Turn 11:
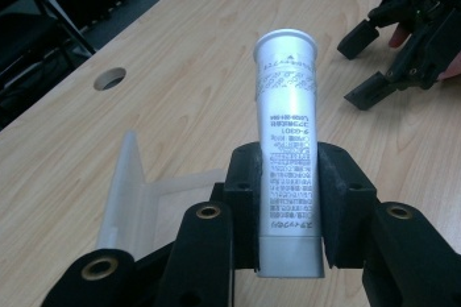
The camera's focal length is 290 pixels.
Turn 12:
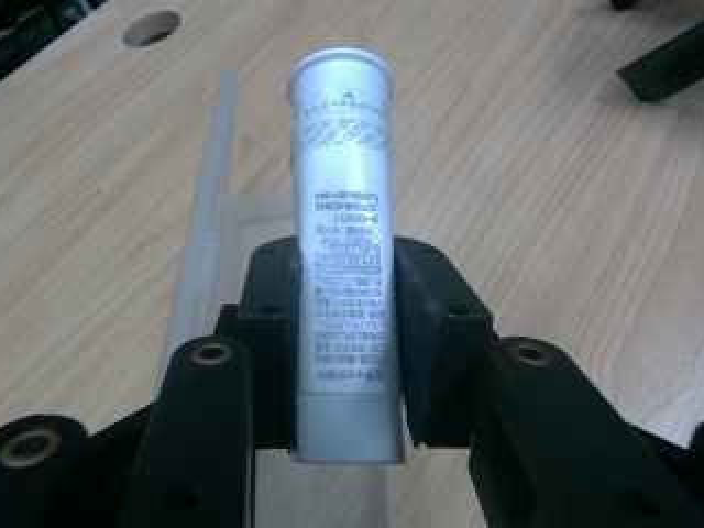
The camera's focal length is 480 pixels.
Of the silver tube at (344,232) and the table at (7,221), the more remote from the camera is the table.
